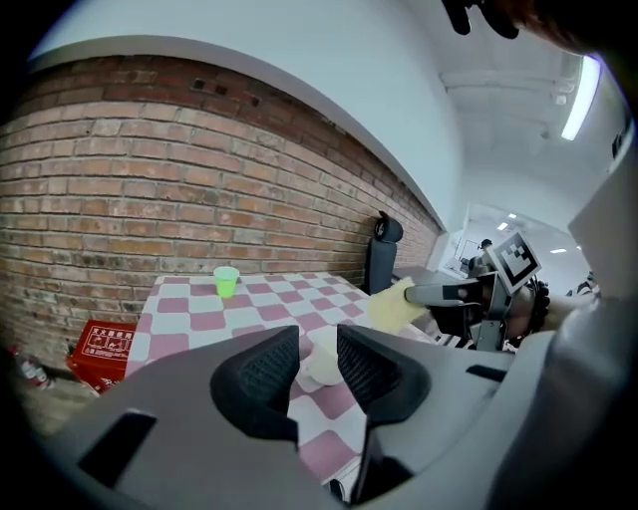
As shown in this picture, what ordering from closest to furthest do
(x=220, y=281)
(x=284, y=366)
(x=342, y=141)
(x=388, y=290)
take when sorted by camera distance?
(x=284, y=366), (x=388, y=290), (x=220, y=281), (x=342, y=141)

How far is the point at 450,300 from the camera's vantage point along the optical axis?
6.15 inches

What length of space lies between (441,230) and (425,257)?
2.273 feet

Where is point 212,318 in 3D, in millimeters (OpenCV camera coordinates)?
(-268, 162, 320)

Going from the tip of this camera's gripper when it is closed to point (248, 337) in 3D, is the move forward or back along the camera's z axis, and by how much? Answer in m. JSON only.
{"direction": "back", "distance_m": 0.030}

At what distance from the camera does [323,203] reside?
2.205 ft

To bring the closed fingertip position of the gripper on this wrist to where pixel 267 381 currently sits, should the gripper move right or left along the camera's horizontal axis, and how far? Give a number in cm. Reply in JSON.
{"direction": "left", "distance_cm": 3.6}

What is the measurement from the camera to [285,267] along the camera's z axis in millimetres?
672

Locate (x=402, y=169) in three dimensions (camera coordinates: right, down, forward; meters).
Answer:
(0.483, -0.491, 0.746)

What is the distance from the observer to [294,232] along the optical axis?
0.637 m

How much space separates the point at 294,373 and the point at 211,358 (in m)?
0.066

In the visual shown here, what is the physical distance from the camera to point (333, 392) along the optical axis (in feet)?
0.769

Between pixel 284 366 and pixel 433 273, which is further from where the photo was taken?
pixel 433 273

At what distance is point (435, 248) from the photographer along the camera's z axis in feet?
7.675

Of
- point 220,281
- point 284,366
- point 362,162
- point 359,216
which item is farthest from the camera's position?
point 359,216

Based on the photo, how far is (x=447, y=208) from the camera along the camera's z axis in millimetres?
1635

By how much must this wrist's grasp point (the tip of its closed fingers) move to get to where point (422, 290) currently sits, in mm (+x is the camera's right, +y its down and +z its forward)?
(140, -2, 79)

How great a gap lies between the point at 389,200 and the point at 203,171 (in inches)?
41.65

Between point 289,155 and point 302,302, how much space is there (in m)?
0.541

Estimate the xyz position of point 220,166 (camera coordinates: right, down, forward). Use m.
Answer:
(-0.309, -0.277, 0.389)

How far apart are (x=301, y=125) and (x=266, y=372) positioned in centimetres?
69.7

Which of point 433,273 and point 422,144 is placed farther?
point 433,273

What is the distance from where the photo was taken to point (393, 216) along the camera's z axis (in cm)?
108.3

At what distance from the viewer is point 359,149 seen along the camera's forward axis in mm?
675

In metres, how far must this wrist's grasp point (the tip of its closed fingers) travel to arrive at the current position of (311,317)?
0.372

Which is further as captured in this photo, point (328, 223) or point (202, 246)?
point (328, 223)

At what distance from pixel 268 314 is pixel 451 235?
316.4cm
